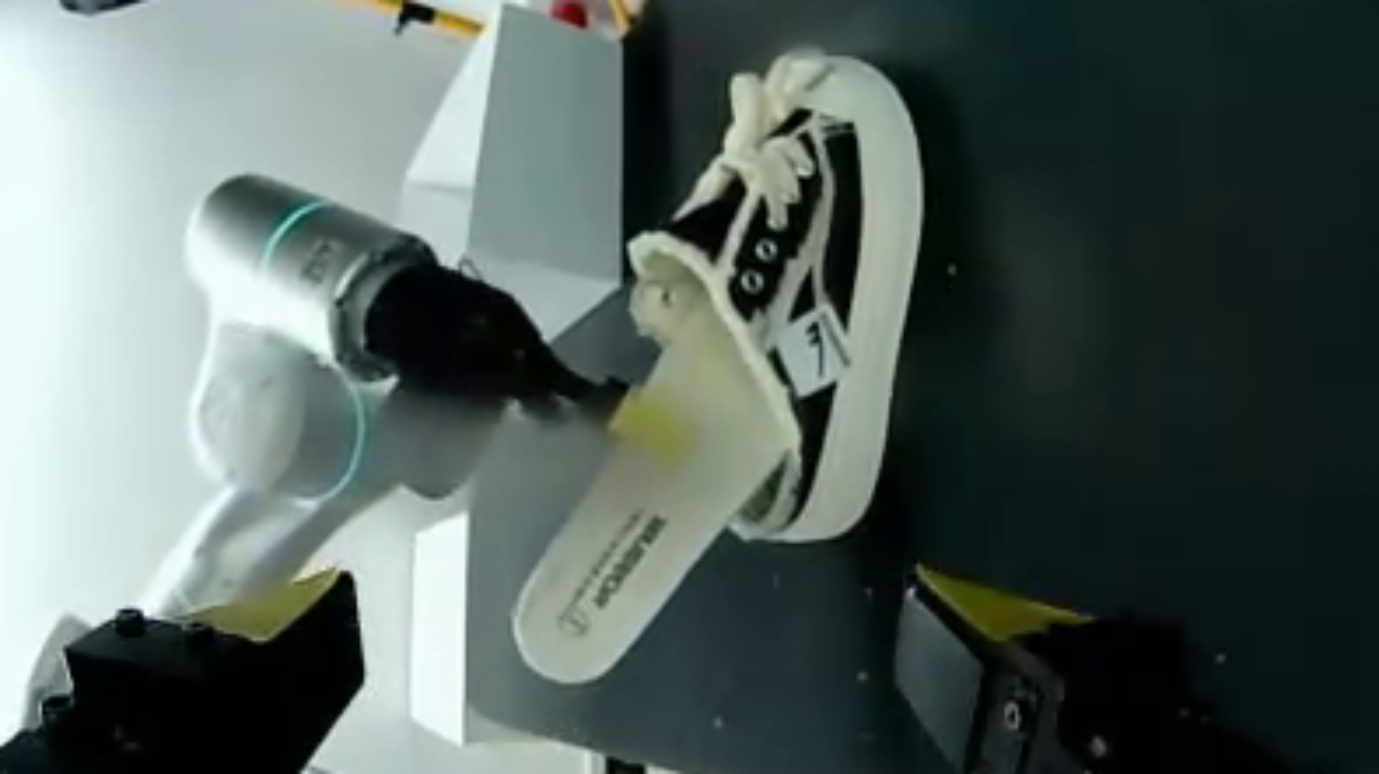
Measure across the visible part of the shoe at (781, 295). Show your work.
Real size ~ 13.4 cm
Opposite edges: (635, 271), (904, 316)
Size in pixels = sqrt((904 - 635)**2 + (316 - 271)**2) = 273 px
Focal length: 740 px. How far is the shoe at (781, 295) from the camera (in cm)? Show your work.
Depth = focal length * real size / size in pixels = 740 * 13.4 / 273 = 36.3 cm
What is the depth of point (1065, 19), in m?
0.281
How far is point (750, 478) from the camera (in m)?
0.332
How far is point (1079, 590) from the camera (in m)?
0.235
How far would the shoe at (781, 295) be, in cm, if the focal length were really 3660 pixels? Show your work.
Depth = focal length * real size / size in pixels = 3660 * 13.4 / 273 = 179.6 cm
